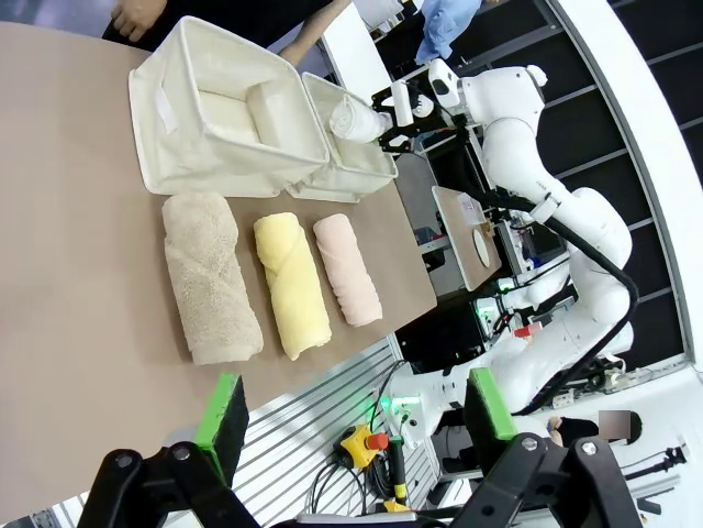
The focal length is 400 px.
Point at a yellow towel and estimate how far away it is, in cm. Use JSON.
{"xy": [281, 244], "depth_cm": 58.5}
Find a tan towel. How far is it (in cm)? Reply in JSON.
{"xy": [221, 325], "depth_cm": 42.2}
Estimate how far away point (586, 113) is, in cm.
365.2
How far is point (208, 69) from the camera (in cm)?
56.6
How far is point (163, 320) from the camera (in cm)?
44.1
